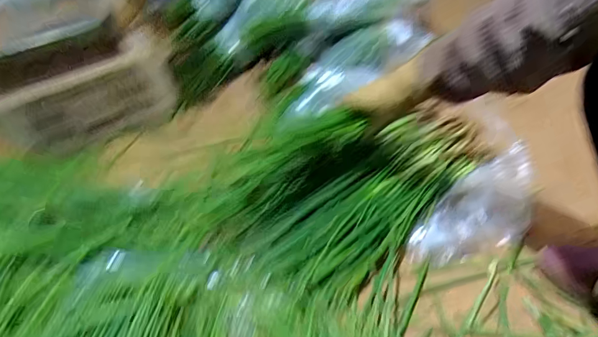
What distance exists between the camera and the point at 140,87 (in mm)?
882

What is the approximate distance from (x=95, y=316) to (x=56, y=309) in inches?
2.32

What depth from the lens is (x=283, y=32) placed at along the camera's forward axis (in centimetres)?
99.1

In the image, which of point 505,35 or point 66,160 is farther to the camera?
point 66,160

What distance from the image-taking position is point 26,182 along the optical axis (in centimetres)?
66.3

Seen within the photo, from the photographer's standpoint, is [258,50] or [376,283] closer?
[376,283]

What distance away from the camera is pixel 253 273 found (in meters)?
0.580

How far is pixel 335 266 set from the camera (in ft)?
1.882

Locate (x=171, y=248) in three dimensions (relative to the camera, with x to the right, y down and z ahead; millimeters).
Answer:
(-228, 143, 647)

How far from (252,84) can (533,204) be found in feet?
2.545

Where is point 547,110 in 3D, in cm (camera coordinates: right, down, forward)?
(49.8, -11.5, 72.3)

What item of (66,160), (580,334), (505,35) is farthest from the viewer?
(66,160)

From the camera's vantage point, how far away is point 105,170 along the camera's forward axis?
39.42 inches

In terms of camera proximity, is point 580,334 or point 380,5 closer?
point 580,334

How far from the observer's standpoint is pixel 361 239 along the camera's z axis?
598 millimetres

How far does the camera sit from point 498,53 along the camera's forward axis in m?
0.408

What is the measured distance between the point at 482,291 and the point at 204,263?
444 millimetres

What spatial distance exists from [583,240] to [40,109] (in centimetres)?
115.3

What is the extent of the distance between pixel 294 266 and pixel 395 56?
26.37 inches

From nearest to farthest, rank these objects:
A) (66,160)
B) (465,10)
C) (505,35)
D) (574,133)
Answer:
1. (505,35)
2. (574,133)
3. (66,160)
4. (465,10)

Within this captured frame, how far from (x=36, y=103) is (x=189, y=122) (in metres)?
0.356

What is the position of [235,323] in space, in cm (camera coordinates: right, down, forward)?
(-9.5, 23.1, 53.7)

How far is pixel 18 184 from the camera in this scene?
0.656 m
